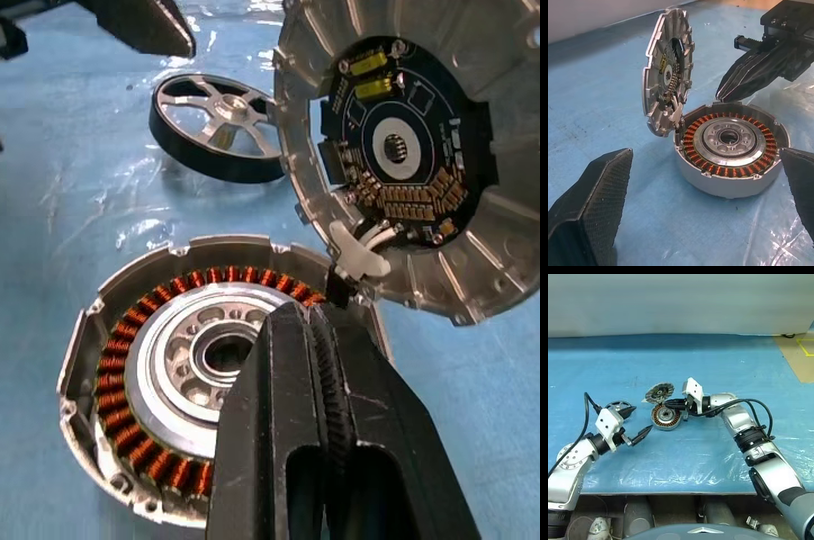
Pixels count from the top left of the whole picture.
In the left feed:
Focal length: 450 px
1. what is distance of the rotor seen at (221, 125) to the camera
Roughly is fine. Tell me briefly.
23cm from the camera.
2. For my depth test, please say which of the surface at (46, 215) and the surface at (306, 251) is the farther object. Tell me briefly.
The surface at (46, 215).
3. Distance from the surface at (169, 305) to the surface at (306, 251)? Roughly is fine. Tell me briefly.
Approximately 5cm.
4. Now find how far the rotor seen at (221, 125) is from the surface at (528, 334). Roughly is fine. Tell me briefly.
~17cm
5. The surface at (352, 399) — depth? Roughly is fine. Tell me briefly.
Close to 7cm.
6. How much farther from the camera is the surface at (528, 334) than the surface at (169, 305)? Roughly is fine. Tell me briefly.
It's 4cm farther away.
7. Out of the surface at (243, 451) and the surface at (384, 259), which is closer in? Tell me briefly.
The surface at (243, 451) is nearer.
